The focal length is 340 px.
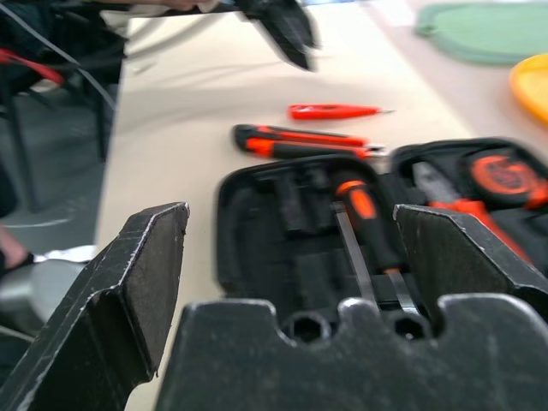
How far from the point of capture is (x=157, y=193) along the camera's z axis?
1.028ft

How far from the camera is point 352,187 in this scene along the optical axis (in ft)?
0.92

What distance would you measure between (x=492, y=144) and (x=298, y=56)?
21.9 centimetres

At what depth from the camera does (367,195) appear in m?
0.28

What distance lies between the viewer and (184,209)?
0.330 feet

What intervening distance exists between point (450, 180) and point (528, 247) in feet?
0.25

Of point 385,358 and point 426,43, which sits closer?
point 385,358

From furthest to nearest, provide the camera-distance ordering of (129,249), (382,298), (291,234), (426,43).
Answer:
1. (426,43)
2. (291,234)
3. (382,298)
4. (129,249)

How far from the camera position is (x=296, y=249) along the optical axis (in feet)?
0.86

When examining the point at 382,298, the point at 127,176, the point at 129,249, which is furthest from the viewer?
the point at 127,176

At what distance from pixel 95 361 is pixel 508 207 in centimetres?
30.9

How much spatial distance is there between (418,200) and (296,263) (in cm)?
11.6

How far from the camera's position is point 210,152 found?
0.35m

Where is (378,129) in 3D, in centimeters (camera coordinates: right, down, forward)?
(11.8, -8.1, 37.6)

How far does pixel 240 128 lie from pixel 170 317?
289 millimetres

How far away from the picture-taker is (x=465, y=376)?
0.131 feet

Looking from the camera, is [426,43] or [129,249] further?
[426,43]

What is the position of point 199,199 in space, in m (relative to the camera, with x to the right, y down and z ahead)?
(-0.065, -0.003, 0.309)

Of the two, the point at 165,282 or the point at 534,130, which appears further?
the point at 534,130

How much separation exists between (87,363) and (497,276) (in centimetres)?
7.2

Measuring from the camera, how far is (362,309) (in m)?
0.05

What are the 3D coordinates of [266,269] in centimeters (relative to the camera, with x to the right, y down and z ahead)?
(-0.3, 4.9, 25.2)

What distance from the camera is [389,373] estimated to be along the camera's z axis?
0.132 feet
